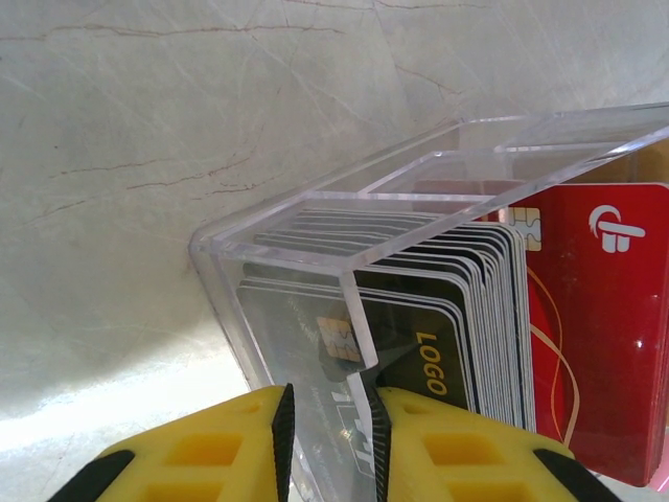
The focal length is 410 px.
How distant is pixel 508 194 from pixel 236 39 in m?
0.070

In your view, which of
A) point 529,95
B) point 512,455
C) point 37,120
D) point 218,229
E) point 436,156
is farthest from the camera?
point 529,95

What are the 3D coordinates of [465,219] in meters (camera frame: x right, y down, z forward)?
(0.026, -0.006, 0.078)

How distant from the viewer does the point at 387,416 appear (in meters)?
0.072

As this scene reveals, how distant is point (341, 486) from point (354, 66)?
0.388 ft

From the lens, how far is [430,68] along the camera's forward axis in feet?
0.407

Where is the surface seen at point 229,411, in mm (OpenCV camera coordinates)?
(-18, 29, 75)

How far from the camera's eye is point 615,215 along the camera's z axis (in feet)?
0.268

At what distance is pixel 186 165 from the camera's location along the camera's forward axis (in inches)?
3.81

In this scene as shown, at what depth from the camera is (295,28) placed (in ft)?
0.331

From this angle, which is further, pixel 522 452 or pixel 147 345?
pixel 147 345

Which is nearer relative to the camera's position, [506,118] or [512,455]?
[512,455]

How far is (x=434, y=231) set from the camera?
0.076 metres

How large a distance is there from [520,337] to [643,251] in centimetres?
3.0

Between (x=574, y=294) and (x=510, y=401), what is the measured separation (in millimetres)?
29

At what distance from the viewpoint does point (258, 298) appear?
96 mm

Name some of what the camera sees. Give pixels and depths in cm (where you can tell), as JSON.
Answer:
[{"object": "credit cards", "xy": [439, 303], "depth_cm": 7.1}, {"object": "clear rack", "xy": [314, 225]}]

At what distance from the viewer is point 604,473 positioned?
0.377 feet
